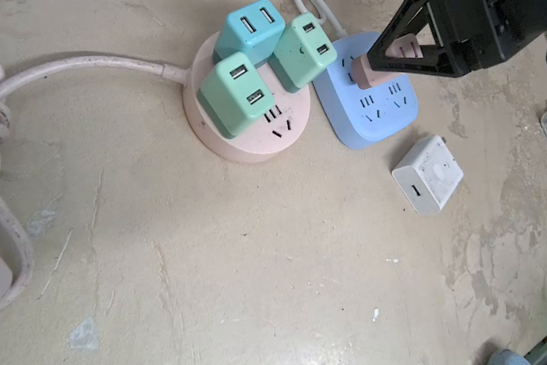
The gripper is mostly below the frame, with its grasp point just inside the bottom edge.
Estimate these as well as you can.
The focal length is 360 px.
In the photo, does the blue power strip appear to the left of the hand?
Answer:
nope
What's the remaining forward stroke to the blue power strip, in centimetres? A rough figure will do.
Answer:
25 cm
